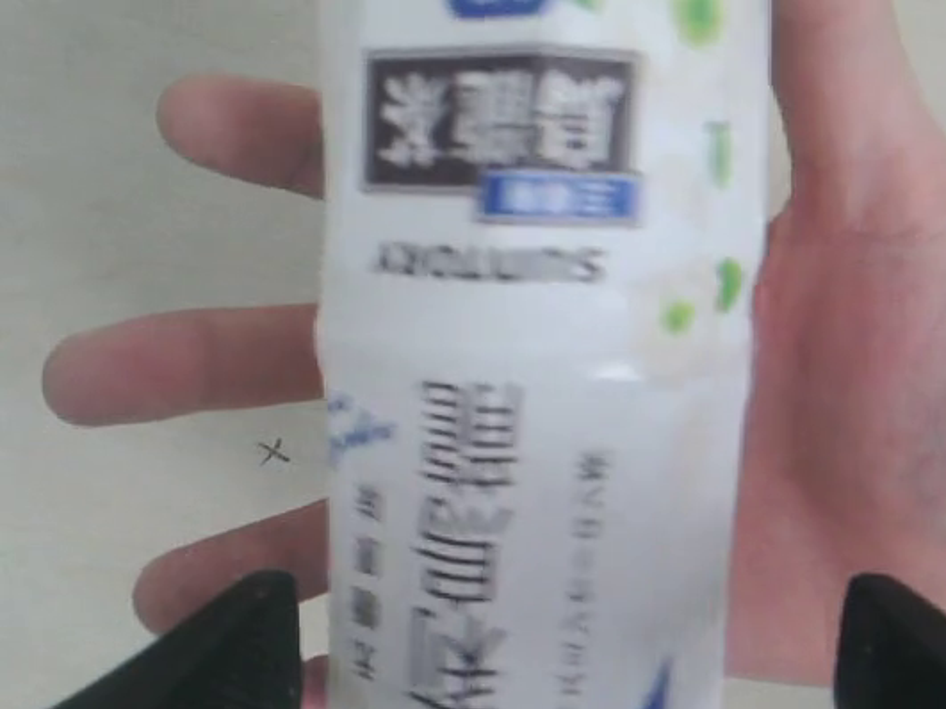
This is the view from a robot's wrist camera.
Input: From the camera's view, to catch the palm at [891, 410] before it topples sideways into the bottle at [537, 448], put the support on its left or right side?
Output: left
Input: For a grab at the centre of this view, which way would the grab be too far relative to the palm at [891, 410], left or right?
Output: left
